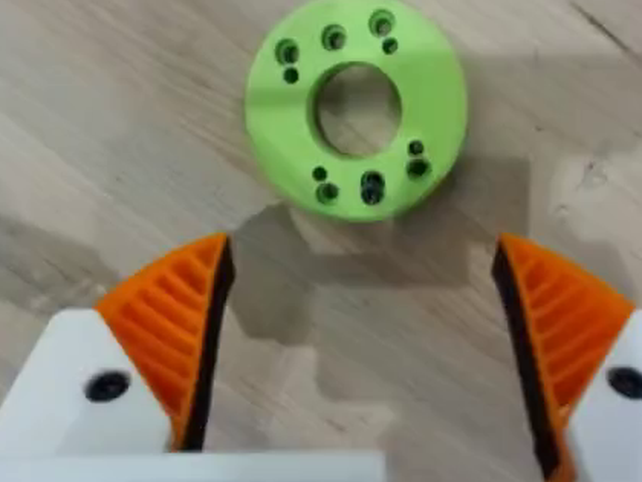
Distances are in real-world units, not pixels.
d(the spot at 257,193, the spot at 349,389)	0.102 metres
the spot at 512,354 distance from lens	0.251 metres
range delta the spot at 257,193 minus the spot at 437,144	0.033 metres
